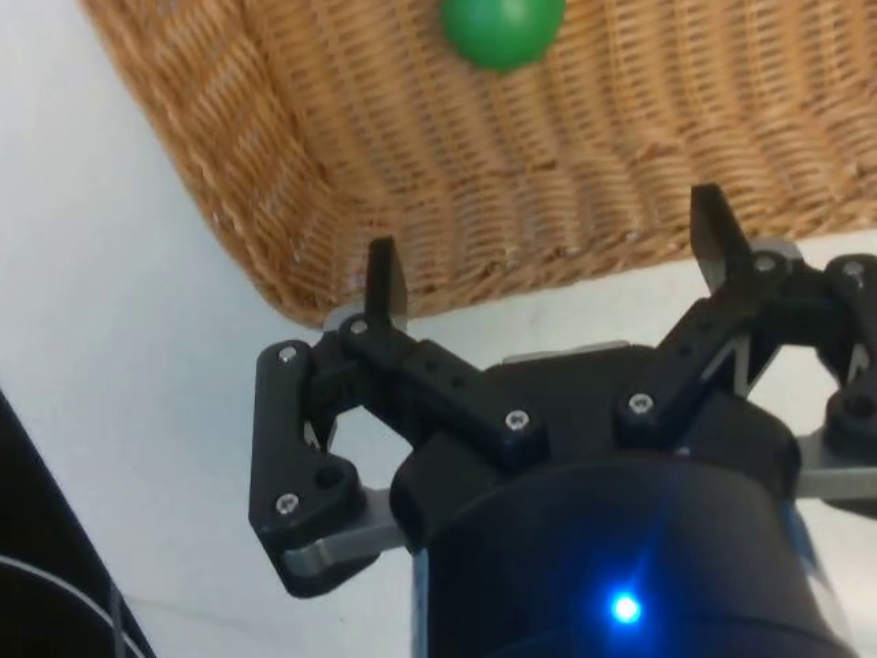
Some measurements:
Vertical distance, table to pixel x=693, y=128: 20 millimeters
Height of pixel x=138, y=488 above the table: 0 millimeters
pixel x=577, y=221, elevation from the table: 46 millimeters
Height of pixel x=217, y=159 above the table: 58 millimeters
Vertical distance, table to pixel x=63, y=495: 0 millimeters
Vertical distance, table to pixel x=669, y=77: 18 millimeters
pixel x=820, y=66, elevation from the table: 18 millimeters
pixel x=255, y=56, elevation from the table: 22 millimeters
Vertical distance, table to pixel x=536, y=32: 36 millimeters
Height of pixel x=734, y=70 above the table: 18 millimeters
